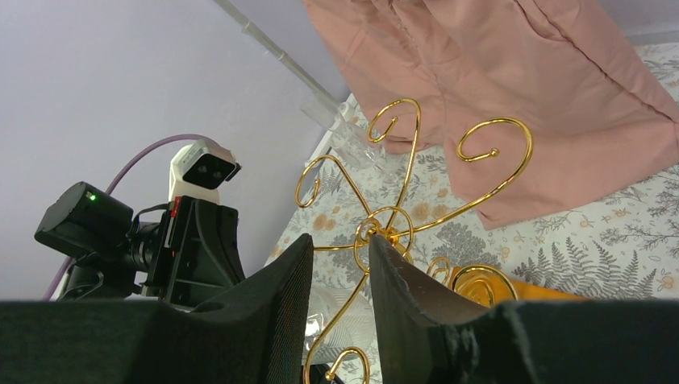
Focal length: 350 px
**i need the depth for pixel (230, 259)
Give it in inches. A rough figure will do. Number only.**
13

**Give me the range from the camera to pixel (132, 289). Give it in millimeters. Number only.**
394

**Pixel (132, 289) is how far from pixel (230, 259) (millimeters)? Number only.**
160

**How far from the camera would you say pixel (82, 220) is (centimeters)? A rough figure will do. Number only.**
33

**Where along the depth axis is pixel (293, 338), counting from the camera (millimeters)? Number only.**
94

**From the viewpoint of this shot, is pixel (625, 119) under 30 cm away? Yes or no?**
No.

